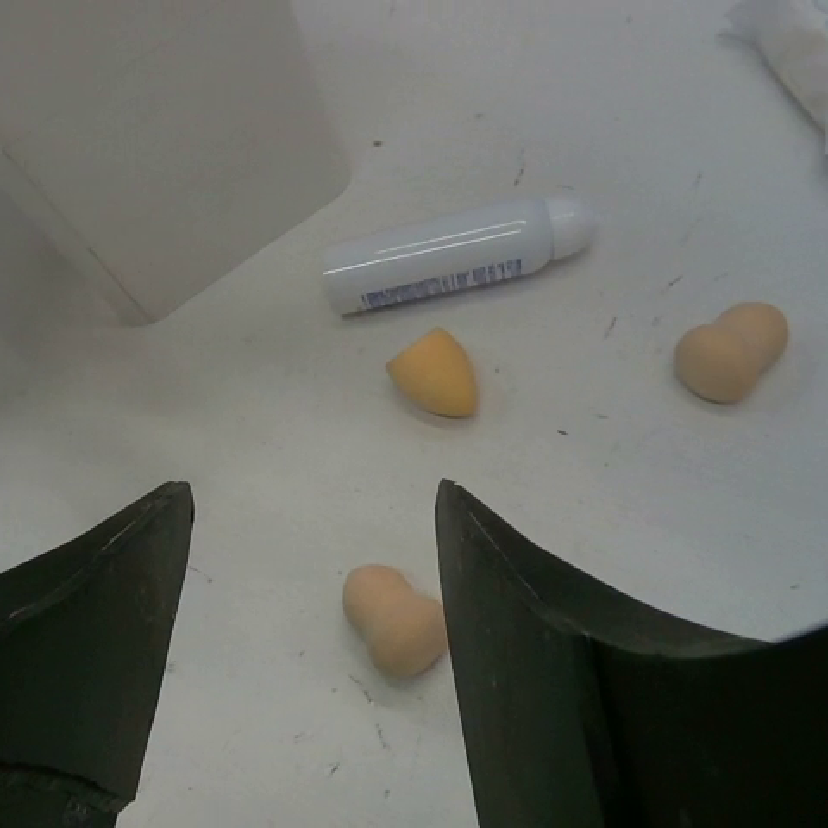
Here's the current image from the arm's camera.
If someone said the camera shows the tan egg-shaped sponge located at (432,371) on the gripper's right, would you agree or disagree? agree
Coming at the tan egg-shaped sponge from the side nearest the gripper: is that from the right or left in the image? left
